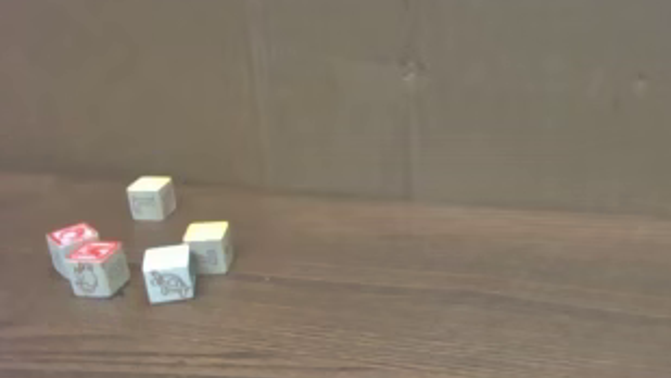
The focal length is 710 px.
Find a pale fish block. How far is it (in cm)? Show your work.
Location: (98, 279)
Edge pixels: (98, 242), (98, 296)
Apparent size = 296 − 242 = 54 px
Real size ≈ 3.9 cm
Distance = focal length × real size ÷ apparent size = 710 × 3.9 ÷ 54 = 51.3 cm
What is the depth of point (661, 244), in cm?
56.3
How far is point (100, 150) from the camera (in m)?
0.73
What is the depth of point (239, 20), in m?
0.62
